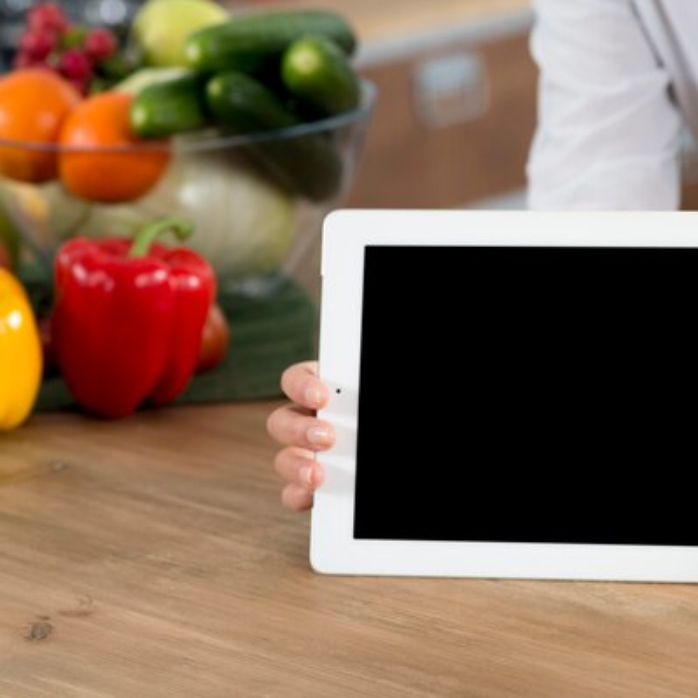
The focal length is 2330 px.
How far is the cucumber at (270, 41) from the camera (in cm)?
154.4
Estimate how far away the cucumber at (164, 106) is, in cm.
150.3
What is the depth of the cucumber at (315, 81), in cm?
154.9
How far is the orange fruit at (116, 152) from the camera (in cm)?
150.7
